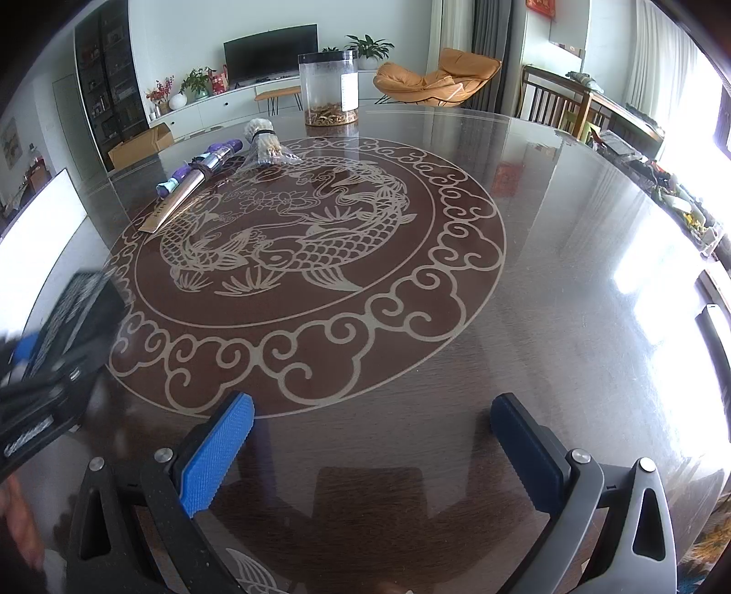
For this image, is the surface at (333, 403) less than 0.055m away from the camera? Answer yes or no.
no
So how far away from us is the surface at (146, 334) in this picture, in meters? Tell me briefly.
From the viewpoint of this photo, the surface at (146, 334) is 0.132m away.
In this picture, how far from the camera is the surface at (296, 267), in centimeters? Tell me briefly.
The range from the camera to the surface at (296, 267) is 16.1cm.
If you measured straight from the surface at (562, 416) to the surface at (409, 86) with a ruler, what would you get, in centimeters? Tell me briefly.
The surface at (409, 86) lies at a distance from the surface at (562, 416) of about 196.8cm.
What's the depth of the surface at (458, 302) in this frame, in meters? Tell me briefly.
Along the camera's viewing axis, the surface at (458, 302) is 0.145m out.
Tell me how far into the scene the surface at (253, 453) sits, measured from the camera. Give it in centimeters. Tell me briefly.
From the viewpoint of this photo, the surface at (253, 453) is 9.9cm away.
